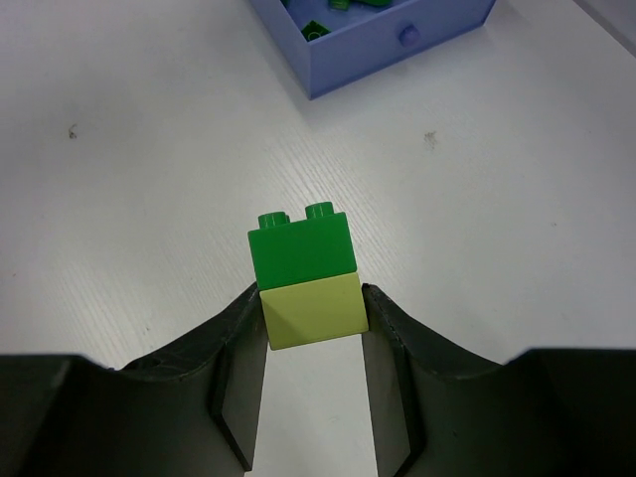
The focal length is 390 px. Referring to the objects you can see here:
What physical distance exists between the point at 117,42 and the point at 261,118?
18.9 cm

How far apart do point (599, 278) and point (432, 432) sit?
0.369m

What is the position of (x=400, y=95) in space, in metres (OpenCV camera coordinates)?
(0.089, -0.146, 0.403)

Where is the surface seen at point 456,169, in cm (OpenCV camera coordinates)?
(13.7, -6.5, 37.7)

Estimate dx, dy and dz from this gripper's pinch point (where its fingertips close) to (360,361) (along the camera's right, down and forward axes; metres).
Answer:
(0.037, 0.081, 0.171)

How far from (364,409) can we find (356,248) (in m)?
0.133

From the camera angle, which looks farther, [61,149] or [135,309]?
[61,149]

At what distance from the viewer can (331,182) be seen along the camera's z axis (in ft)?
1.216

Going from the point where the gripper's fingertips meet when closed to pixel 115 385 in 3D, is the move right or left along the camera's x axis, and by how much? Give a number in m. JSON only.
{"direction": "left", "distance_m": 0.022}

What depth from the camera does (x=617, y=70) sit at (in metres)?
0.417

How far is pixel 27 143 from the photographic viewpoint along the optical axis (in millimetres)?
381

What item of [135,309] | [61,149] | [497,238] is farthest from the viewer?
[61,149]

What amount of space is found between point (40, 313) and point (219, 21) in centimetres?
34.6

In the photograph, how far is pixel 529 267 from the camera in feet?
1.137

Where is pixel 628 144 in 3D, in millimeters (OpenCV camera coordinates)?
(315, -93, 388)

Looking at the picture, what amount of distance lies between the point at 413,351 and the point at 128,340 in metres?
0.305

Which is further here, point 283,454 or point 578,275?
point 578,275

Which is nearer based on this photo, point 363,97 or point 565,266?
point 565,266

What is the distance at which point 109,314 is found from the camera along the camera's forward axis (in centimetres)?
32.9

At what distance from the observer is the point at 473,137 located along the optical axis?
0.389 meters

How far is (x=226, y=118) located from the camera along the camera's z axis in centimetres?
39.2

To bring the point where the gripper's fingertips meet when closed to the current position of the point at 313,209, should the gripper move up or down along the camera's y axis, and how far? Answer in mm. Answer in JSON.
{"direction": "up", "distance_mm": 30}

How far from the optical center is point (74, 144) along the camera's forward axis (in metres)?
0.381

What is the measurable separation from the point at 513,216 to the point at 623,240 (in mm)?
102

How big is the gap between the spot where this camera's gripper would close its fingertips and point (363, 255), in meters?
0.204

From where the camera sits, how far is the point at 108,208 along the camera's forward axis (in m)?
0.360

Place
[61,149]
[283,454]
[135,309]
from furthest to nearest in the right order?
1. [61,149]
2. [135,309]
3. [283,454]
